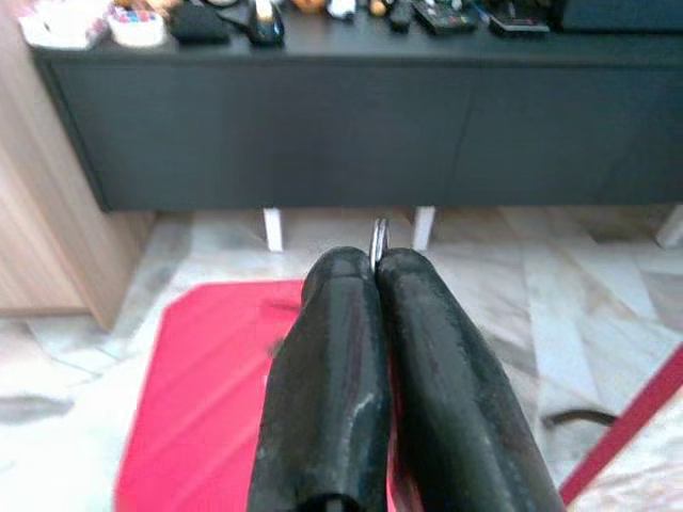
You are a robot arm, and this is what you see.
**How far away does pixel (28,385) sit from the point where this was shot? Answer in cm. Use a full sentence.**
The range from the camera to pixel (28,385) is 87.8 cm.

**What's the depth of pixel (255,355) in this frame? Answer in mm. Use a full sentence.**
Pixel (255,355) sits 430 mm from the camera.

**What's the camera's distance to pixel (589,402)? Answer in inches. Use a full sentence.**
From where the picture was taken, pixel (589,402) is about 34.9 in away.

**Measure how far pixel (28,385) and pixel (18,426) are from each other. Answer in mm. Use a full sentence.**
A straight line from pixel (28,385) to pixel (18,426) would be 86 mm long.

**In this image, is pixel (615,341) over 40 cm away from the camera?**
Yes.

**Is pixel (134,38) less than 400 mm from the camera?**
No.

